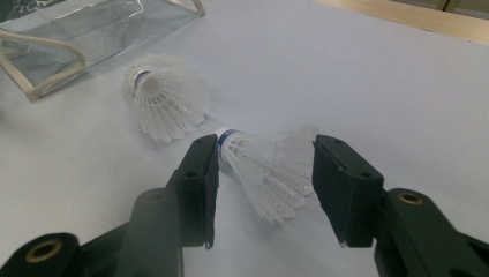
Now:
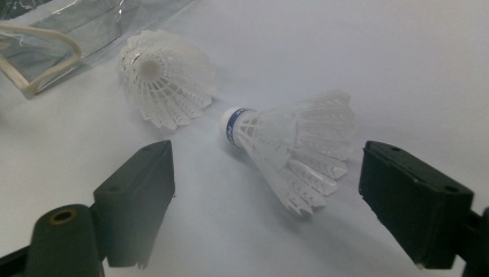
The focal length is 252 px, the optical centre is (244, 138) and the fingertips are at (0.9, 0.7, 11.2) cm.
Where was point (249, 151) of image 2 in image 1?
[234, 167]
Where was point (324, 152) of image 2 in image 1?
[297, 172]
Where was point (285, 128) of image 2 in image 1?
[266, 150]
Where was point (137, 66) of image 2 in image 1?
[141, 83]
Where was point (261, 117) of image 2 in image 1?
[246, 139]
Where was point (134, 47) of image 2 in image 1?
[139, 68]
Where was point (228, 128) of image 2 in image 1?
[217, 146]
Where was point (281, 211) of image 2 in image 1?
[258, 221]
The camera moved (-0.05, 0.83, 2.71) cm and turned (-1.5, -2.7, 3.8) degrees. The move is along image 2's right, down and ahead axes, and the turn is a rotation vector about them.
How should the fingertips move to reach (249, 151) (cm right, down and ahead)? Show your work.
In image 1: (234, 167)
Lens distortion: small, but there's too little parallax to triangulate reliably
Depth ~ 14.8 cm
Right of the camera = (x - centre x) * depth / focal length = (249 - 244) * 14.8 / 252 = 0.3 cm
Down from the camera = (y - centre y) * depth / focal length = (151 - 138) * 14.8 / 252 = 0.8 cm
Offset = (right, down, depth) - fingertips = (0.3, 0.8, 14.8) - (0.9, 0.7, 11.2) = (-0.6, 0.1, 3.6) cm
Would closing now pinch that exact spot? no
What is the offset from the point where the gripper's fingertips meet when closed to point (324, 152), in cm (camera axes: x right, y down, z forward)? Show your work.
In image 1: (297, 172)
Lens distortion: small
Corrected for the turn = (297, 172) rotated by (1.5, 2.7, -3.8) degrees = (311, 162)
Shift in x = 311 - 324 = -13 px
Pixels from centre = 311 - 244 = 67 px
Depth = (focal length * move right - pixels from centre * move ahead) / shift = (252 * (-0.05) - 67 * 2.71) / (-13) = (-12.6 - 181.57) / (-13) = -194.17 / (-13) = 14.9 cm
Right of the camera = (x - centre x) * depth / focal length = (324 - 244) * 14.9 / 252 = 4.7 cm
Down from the camera = (y - centre y) * depth / focal length = (152 - 138) * 14.9 / 252 = 0.8 cm
Offset = (right, down, depth) - fingertips = (4.7, 0.8, 14.9) - (0.9, 0.7, 11.2) = (3.8, 0.1, 3.7) cm
Would closing now pinch that exact spot? no
